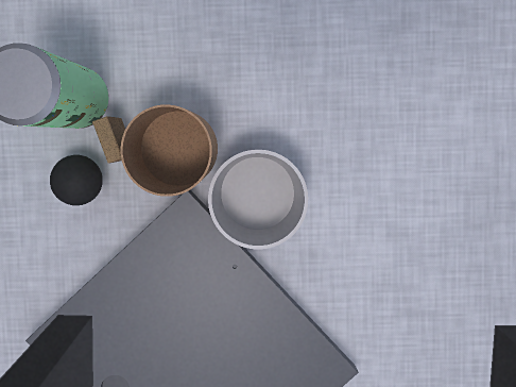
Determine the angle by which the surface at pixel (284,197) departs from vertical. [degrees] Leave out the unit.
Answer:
90
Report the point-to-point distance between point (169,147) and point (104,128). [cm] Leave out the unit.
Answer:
7
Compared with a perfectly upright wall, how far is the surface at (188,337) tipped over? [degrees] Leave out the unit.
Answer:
90
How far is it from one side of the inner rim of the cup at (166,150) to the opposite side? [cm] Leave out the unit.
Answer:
6
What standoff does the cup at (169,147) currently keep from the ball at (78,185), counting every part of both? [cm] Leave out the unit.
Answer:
3
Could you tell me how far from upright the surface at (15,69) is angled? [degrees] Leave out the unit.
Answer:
90
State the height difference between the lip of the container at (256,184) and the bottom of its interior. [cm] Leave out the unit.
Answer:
5
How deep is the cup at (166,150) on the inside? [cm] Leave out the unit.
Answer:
7
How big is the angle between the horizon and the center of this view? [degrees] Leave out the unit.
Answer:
84
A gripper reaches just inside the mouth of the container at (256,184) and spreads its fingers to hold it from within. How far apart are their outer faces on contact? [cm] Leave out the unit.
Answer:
7
